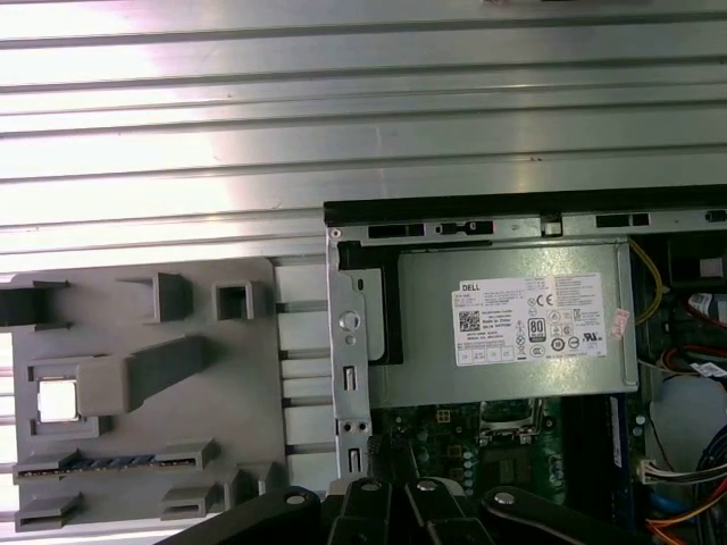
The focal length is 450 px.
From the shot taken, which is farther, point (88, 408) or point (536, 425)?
point (536, 425)

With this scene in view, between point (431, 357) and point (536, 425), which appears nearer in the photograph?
point (431, 357)

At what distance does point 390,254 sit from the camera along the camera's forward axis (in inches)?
8.47

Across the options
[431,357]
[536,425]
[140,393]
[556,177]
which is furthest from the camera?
[556,177]

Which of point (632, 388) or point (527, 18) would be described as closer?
point (632, 388)

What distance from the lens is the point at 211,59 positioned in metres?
0.387

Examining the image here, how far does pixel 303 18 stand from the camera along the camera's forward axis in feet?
1.278

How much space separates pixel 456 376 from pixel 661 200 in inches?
5.25

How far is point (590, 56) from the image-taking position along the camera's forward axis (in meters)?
0.395

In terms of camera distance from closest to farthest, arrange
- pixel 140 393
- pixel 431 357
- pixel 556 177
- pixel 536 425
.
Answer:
pixel 431 357 → pixel 140 393 → pixel 536 425 → pixel 556 177

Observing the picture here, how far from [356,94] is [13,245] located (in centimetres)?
32.0

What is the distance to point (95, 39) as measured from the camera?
0.385 metres

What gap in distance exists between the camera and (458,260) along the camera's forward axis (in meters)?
0.225

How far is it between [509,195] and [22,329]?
1.164 feet

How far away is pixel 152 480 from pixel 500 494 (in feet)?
1.154

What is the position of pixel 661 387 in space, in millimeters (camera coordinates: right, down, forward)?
(254, 93, 379)

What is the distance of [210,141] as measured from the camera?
0.384m

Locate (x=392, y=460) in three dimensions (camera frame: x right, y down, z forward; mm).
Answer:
(9, 58, 141)

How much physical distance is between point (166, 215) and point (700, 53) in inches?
19.35

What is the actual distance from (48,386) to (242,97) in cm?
28.6

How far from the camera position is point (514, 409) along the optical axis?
365 millimetres

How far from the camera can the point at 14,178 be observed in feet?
1.245

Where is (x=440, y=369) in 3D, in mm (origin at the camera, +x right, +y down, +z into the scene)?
(38, 46, 224)
